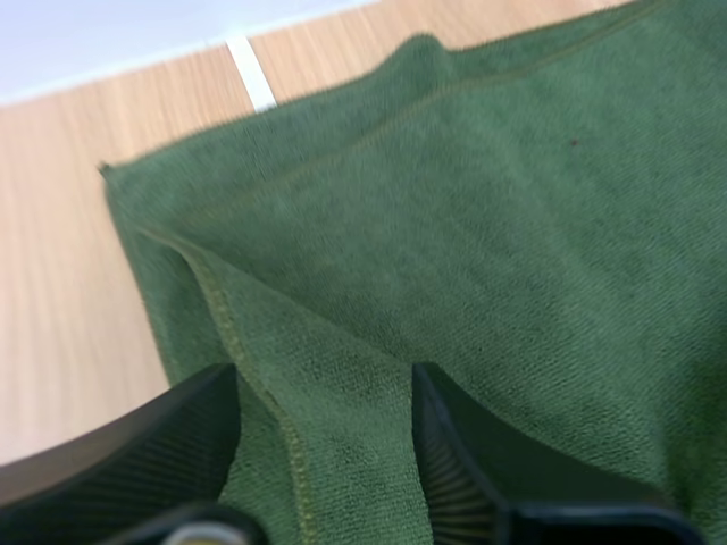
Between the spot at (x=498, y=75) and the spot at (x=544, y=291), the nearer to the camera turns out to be the spot at (x=544, y=291).
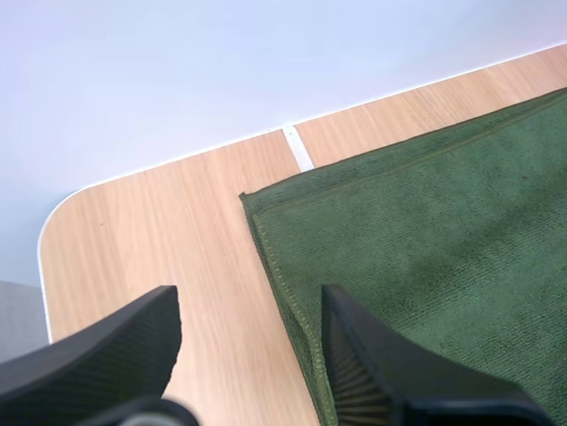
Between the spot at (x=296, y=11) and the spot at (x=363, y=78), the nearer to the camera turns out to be the spot at (x=296, y=11).
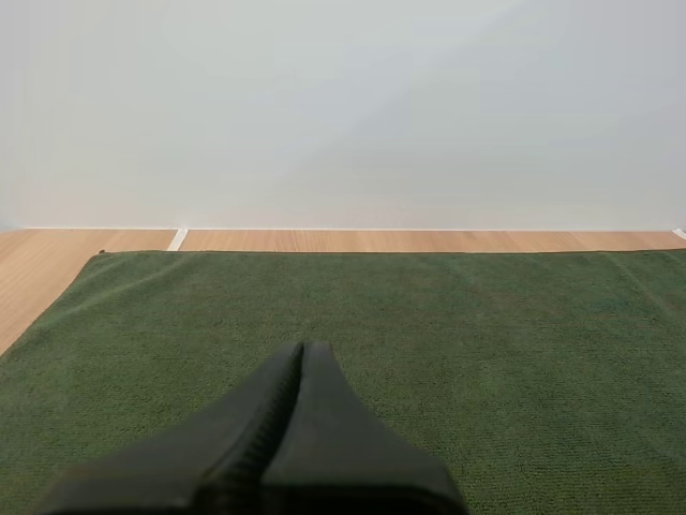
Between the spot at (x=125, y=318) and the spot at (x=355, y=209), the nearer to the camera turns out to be the spot at (x=125, y=318).
